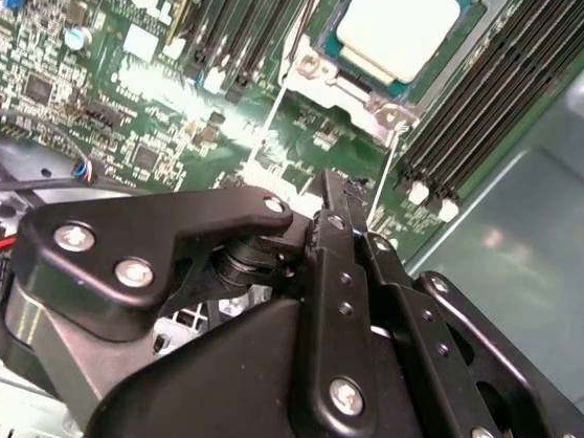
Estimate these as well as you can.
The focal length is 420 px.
- depth to the cpu at [399, 18]: 7 in.
- depth reading for the spot at pixel [295, 77]: 7 in.
- distance from camera to the spot at pixel [507, 81]: 8 in.
- true distance the spot at pixel [201, 35] to the cpu at [399, 18]: 3 in.
- farther from viewpoint the spot at pixel [52, 231] vs the spot at pixel [479, 39]: The spot at pixel [479, 39].
- dist the spot at pixel [322, 216] to the spot at pixel [541, 385]: 3 in.
- distance from camera to the spot at pixel [201, 35]: 7 in.
